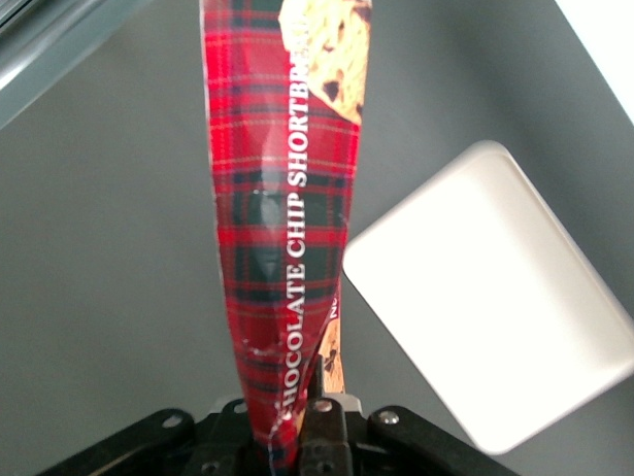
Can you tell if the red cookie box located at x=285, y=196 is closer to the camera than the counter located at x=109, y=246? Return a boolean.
true
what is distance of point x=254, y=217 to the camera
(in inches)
3.8 in
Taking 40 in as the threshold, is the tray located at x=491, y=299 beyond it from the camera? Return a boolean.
false
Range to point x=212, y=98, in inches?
3.8 in
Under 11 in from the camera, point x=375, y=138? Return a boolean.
false
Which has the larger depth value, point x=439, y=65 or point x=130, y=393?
point x=130, y=393
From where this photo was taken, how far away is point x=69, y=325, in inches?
23.3 in
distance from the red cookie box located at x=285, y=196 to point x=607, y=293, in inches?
24.2 in
